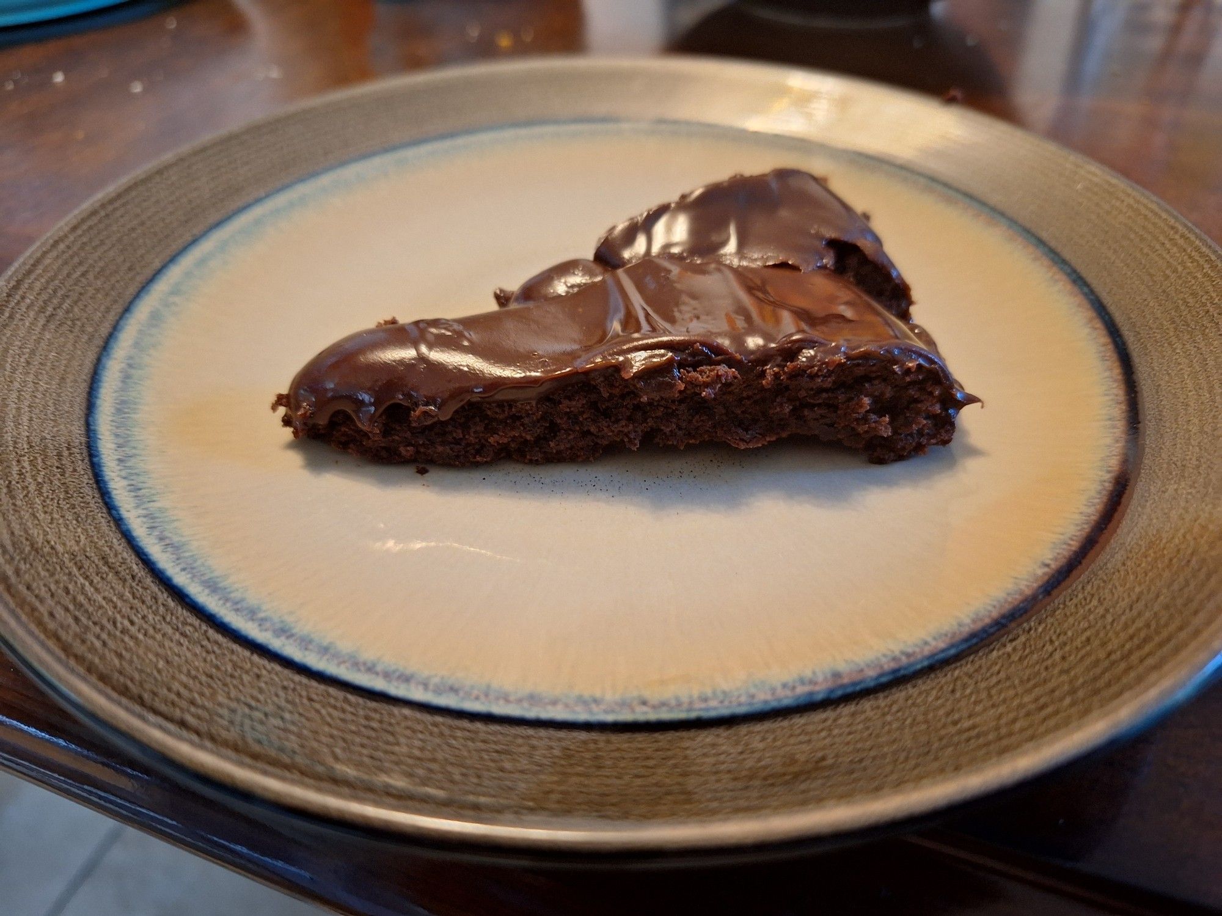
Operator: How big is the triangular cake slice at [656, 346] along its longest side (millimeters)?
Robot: 108 millimeters.
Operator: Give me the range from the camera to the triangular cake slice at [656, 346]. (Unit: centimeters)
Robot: 21.3 centimeters.
